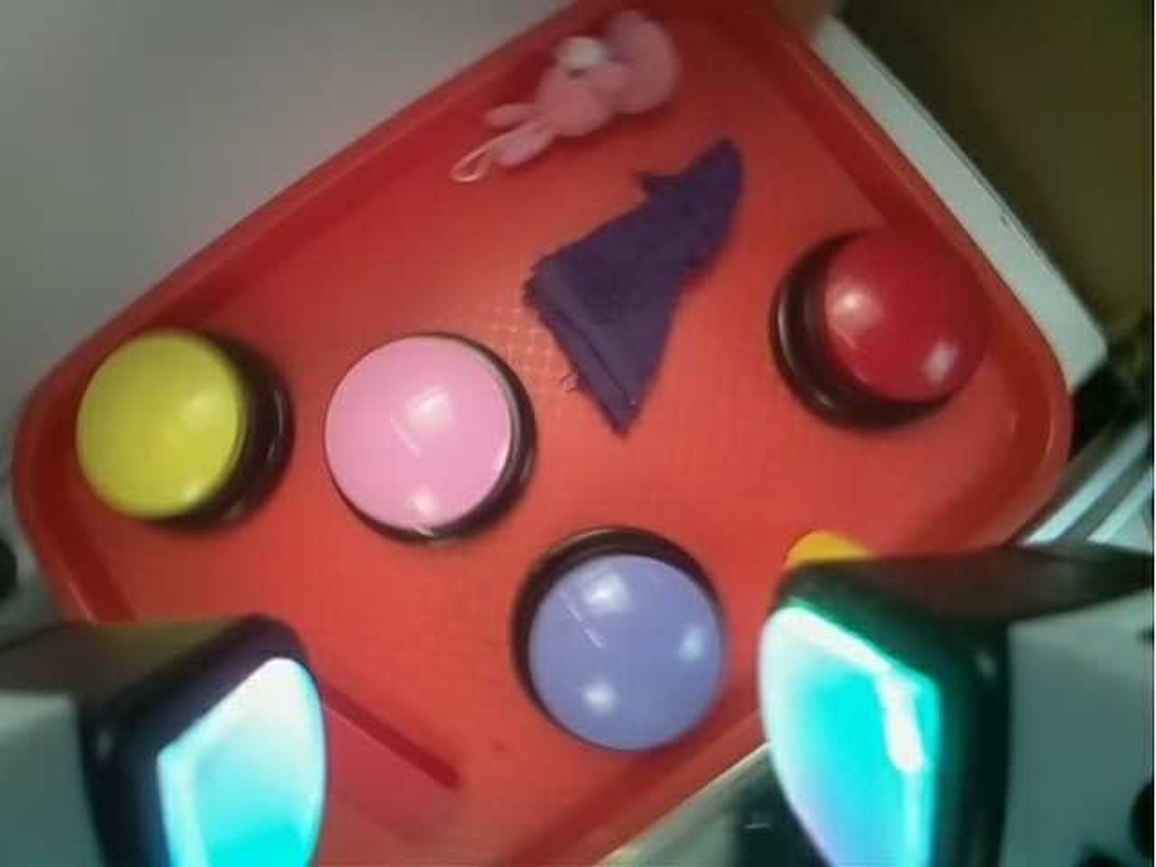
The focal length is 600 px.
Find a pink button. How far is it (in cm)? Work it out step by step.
Pixel: (430, 423)
Endpoints: (326, 437), (531, 437)
Size in the image = 531 − 326 = 205 px
Physical size ≈ 8.2 cm
Depth = focal length × physical size / size in the image = 600 × 8.2 / 205 = 24.0 cm
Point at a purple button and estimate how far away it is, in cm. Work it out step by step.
Pixel: (624, 636)
Endpoints: (622, 531), (622, 748)
Size in the image = 748 − 531 = 217 px
Physical size ≈ 8.1 cm
Depth = focal length × physical size / size in the image = 600 × 8.1 / 217 = 22.4 cm
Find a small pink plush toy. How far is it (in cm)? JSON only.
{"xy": [624, 73], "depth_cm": 23.9}
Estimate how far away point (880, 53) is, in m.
0.283
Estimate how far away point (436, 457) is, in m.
0.231
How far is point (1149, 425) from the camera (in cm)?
24.6
